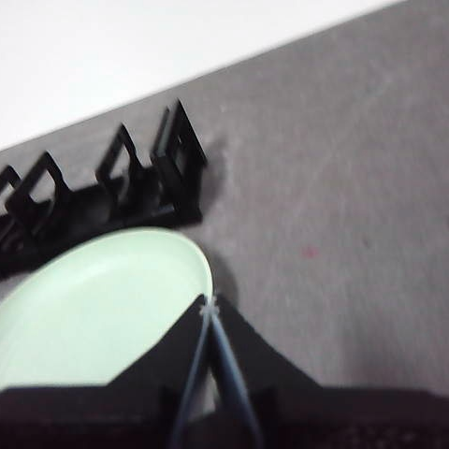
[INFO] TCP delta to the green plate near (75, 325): 10.5 centimetres left, 12.1 centimetres down, 16.3 centimetres forward
